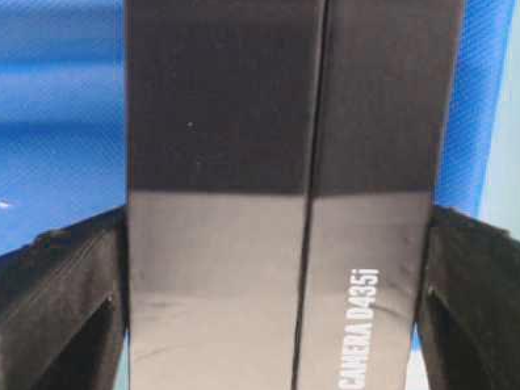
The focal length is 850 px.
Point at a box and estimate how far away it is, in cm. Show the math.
Pixel: (296, 185)
Edge pixels: (128, 173), (436, 173)
Size in the image = 436 - 128 = 308 px
Actual size: about 5.1 cm
Depth = focal length * actual size / size in the image = 850 * 5.1 / 308 = 14.1 cm
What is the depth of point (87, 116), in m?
0.232
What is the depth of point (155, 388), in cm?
16.1
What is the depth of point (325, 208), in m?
0.143
